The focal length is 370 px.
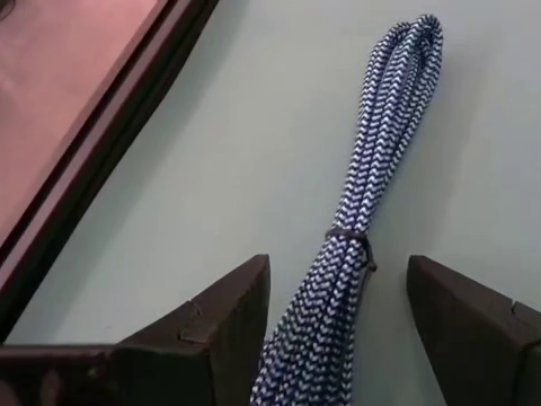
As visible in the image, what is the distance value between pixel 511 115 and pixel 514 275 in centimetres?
5.5

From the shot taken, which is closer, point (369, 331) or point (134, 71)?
point (369, 331)

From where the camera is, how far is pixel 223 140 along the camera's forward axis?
15.4 centimetres

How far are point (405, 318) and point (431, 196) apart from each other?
4.0 cm

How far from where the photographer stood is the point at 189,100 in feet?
0.55

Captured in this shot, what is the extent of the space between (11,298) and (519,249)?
0.18 m

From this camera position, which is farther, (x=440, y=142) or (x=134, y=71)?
(x=134, y=71)

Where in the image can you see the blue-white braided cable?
[355, 230]

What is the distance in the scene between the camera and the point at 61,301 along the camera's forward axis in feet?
0.49

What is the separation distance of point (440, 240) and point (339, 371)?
0.05 m

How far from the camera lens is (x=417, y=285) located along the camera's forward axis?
94mm

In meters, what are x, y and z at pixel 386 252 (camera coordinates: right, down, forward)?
(0.037, 0.016, 0.113)

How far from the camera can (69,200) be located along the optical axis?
0.15 m

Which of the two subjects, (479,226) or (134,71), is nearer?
(479,226)

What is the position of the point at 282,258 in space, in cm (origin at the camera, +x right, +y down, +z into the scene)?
(0.4, 1.9, 12.6)

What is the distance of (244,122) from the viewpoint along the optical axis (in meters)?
0.15

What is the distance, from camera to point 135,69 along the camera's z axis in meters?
0.16

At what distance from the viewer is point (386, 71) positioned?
125 mm
